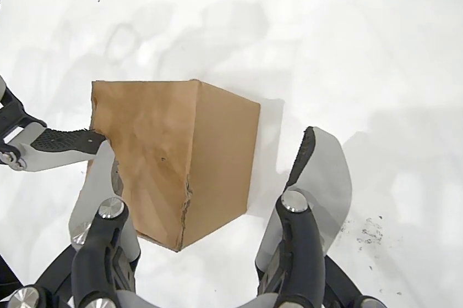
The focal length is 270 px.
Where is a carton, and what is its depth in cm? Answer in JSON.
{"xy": [178, 154], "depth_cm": 12.0}
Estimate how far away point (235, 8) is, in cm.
19.7
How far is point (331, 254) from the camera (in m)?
0.160
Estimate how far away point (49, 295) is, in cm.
7.4
